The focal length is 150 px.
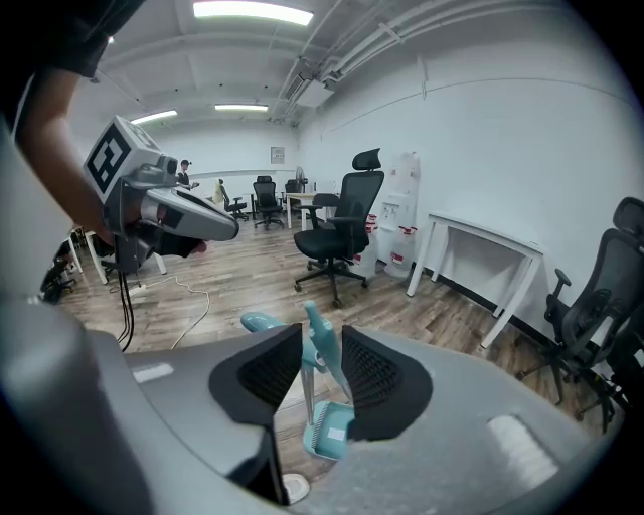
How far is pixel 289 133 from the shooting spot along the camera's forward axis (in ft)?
12.866

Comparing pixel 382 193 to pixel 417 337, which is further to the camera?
pixel 382 193

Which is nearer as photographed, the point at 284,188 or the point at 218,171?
the point at 218,171

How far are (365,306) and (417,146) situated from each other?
5.635ft

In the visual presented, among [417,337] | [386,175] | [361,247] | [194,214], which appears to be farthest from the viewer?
[386,175]

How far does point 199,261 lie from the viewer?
1.706m

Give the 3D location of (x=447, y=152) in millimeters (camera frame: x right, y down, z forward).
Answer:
(1181, -962, 1021)

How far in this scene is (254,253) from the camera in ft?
6.327

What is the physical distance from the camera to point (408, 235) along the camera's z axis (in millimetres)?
1376

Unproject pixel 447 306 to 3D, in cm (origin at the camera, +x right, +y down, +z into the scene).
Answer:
(106.7, 43.9, 103.8)

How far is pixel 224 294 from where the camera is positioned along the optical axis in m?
1.185

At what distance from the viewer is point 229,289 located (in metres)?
1.254

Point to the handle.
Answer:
(318, 346)

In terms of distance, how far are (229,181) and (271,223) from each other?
2166 millimetres

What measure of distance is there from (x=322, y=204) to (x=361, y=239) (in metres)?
0.910

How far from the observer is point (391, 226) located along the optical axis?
5.131 feet

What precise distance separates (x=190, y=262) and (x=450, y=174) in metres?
3.133

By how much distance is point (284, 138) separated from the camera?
3932 millimetres
